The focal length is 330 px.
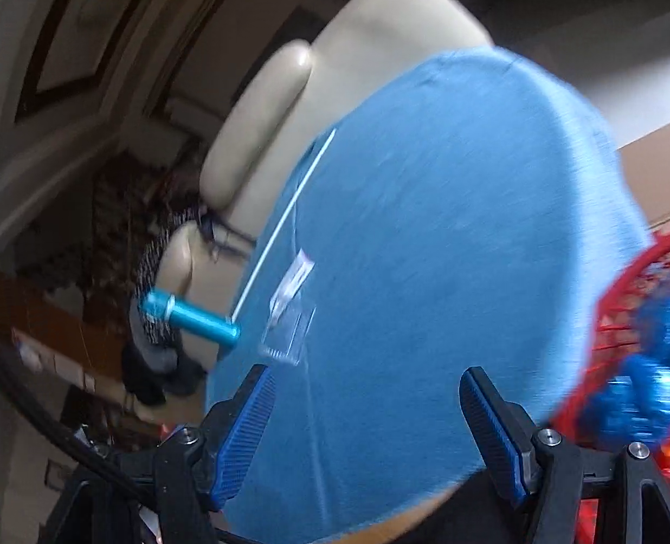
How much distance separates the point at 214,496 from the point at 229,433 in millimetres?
19

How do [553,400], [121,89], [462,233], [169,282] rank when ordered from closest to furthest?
[553,400], [462,233], [169,282], [121,89]

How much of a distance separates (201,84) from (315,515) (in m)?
5.027

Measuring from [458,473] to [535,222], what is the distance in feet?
0.593

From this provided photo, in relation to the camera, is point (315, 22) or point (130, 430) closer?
point (130, 430)

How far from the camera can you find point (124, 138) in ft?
13.377

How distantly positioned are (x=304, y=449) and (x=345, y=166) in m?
0.474

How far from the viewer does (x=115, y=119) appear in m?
3.681

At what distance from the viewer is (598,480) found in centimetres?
5.2

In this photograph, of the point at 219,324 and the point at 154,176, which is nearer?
the point at 219,324

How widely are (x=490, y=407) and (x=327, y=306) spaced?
0.334 metres

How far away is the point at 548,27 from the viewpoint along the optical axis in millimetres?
1115

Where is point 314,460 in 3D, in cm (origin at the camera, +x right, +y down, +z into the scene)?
(-2.4, 19.0, 29.8)

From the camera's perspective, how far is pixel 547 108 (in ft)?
0.755

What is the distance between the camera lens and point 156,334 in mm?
1101

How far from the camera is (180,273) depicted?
42.22 inches

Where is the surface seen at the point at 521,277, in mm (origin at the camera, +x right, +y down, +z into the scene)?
(125, 3, 201)

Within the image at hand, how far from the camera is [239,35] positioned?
11.693ft

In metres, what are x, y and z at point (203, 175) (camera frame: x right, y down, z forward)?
(-0.394, -0.284, 0.906)

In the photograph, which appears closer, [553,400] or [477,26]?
[553,400]

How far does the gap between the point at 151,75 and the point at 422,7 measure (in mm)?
4670

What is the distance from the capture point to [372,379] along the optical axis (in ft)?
0.937

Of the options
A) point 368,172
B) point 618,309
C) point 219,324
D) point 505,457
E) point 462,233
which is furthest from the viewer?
point 219,324
